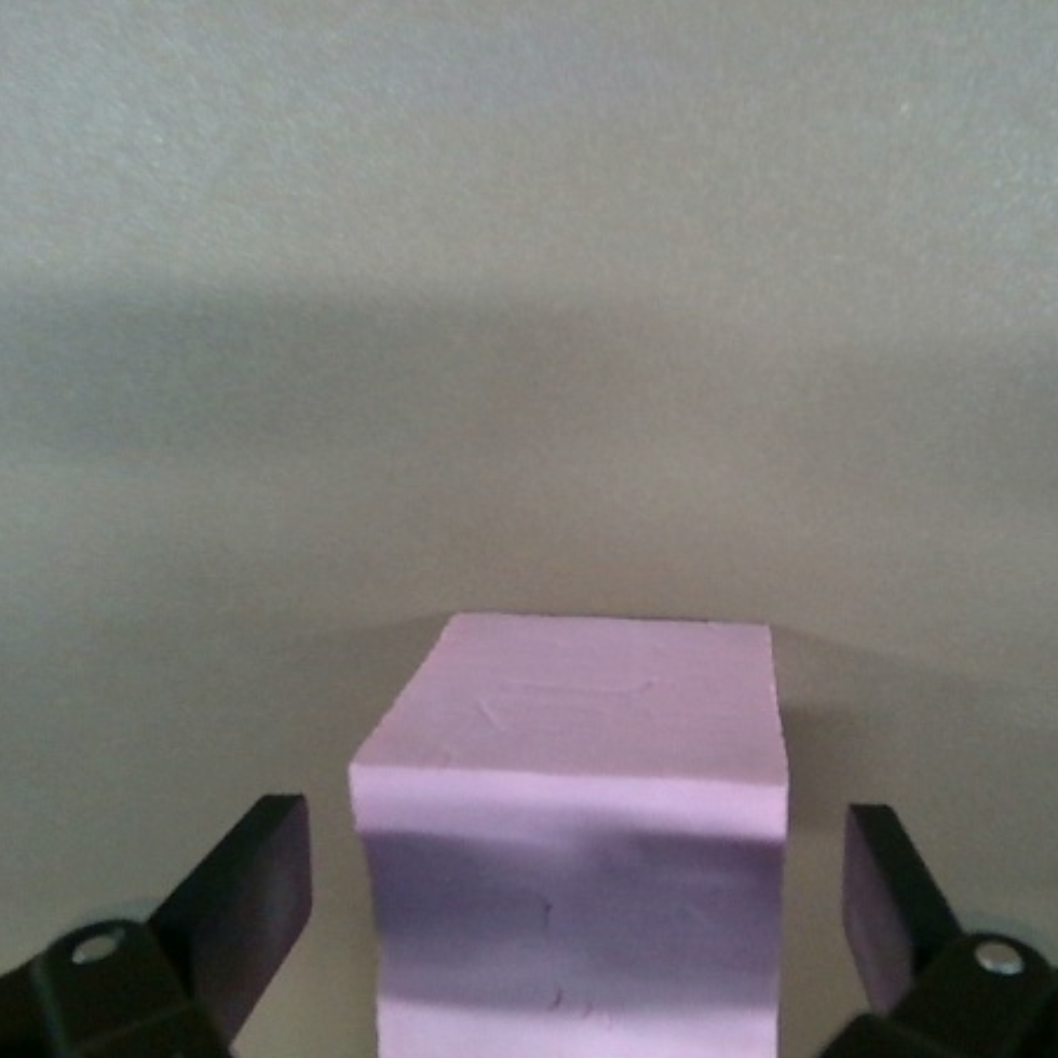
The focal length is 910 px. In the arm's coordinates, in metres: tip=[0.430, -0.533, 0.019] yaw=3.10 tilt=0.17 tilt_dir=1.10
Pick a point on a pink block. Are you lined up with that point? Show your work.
Pink block: pixel (575, 848)
Going straight down, the gripper lands at: (578, 848)
Offset right in the image ≈ 0.004 m
Offset up in the image ≈ 0.023 m
Image right, in the arm's axes = (cos(yaw), sin(yaw)) = (cos(3.10), sin(3.10)) = (-0.999, 0.042)
Image up, in the arm's axes = (-sin(yaw), cos(yaw)) = (-0.042, -0.999)
Move = offset right × image right + offset up × image up = 0.004 × (-0.999, 0.042) + 0.023 × (-0.042, -0.999) = (-0.005, -0.023) m
Goal = tip + move = (0.430, -0.533) + (-0.005, -0.023) = (0.425, -0.556) m
Distance to move = √((-0.005)² + (-0.023)²) = 0.024 m
Lined up (within 0.02 m)? 0.024 ≥ 0.02, so no
